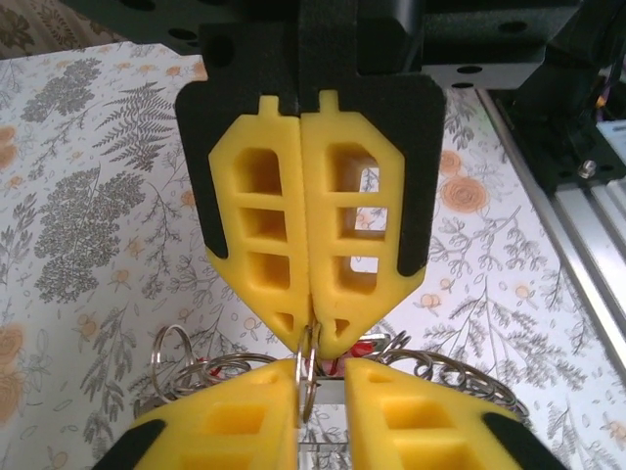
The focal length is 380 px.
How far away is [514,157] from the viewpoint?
0.349m

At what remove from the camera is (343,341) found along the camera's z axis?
9.3cm

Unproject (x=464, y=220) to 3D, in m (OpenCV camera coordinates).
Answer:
(0.123, -0.012, 0.316)

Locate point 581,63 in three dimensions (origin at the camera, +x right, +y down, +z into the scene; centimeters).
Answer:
(21.2, -13.8, 30.1)

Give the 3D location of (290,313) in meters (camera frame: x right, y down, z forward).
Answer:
(-0.006, 0.019, 0.093)

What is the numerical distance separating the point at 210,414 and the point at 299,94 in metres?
0.061

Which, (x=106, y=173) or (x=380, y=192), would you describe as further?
(x=106, y=173)

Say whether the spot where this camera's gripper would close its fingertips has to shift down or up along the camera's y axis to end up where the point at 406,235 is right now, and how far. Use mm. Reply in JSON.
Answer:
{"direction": "up", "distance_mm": 34}

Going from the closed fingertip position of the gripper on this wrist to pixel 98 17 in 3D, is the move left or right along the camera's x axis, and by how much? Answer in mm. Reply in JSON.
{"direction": "left", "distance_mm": 47}

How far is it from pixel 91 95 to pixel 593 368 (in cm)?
57.9

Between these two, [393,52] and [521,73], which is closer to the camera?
[393,52]

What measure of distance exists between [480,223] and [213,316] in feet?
0.744

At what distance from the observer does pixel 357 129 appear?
2.75 inches

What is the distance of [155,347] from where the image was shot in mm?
278

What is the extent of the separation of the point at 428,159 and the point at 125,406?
0.916 ft

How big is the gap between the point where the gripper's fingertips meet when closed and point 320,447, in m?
0.171

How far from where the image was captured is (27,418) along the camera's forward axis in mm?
264

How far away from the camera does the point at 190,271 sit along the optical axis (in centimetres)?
31.7

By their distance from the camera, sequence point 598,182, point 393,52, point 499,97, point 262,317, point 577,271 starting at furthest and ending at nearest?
point 499,97
point 598,182
point 577,271
point 262,317
point 393,52

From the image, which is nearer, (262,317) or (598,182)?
(262,317)

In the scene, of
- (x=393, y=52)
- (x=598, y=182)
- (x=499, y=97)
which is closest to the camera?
(x=393, y=52)

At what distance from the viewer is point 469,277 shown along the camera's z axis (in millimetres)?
288

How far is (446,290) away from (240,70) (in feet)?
0.820

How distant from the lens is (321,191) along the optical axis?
77 millimetres

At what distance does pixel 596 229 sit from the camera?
0.981ft

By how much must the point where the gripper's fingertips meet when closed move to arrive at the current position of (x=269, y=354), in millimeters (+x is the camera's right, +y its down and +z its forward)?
(-35, 51, 178)
